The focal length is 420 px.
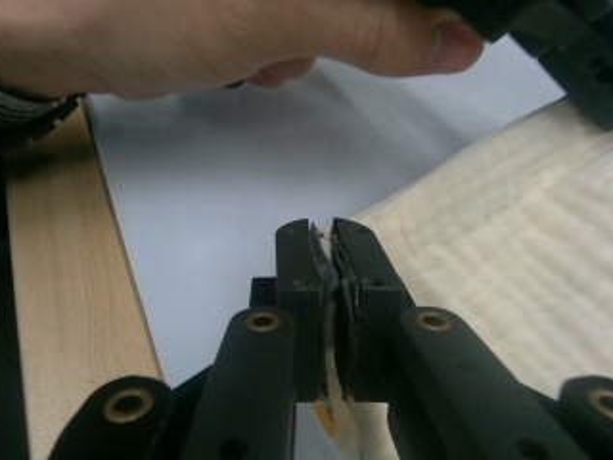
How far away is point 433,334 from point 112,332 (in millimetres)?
120

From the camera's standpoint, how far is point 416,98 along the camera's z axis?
190 mm

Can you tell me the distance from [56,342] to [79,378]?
1.8 centimetres

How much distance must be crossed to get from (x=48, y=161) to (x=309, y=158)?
0.401ft

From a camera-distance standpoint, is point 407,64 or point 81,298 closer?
point 407,64

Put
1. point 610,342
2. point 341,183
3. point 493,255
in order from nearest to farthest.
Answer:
1. point 610,342
2. point 493,255
3. point 341,183

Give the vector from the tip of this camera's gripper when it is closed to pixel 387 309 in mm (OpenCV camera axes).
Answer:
(12, 8, -36)

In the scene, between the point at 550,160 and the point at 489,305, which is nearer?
the point at 489,305

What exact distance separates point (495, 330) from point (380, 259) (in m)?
0.046

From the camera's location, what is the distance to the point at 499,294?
119 mm

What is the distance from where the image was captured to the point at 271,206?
16.2 centimetres

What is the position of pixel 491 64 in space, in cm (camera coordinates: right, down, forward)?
(8.8, -7.9, 20.2)

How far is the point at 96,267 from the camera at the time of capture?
0.158m

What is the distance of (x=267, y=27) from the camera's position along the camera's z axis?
0.107 meters

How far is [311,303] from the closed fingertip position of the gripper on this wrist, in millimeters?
36

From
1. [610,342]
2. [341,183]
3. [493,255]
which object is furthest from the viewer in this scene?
[341,183]

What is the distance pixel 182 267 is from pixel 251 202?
0.037 meters

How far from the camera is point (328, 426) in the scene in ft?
0.298

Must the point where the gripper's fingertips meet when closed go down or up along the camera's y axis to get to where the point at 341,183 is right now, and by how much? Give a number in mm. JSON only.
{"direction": "up", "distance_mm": 25}

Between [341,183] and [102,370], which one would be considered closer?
[102,370]

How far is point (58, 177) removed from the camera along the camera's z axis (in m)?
0.182

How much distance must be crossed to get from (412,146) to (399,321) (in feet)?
0.383

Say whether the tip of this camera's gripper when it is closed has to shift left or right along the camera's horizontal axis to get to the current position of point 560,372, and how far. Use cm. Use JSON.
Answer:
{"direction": "right", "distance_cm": 5.5}

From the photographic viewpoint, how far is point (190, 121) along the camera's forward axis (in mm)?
189

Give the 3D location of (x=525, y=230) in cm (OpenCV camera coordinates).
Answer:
(6.8, 0.0, 13.3)

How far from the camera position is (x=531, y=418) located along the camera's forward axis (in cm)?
5.2

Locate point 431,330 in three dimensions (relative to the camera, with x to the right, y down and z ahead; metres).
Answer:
(0.021, 0.017, 0.070)
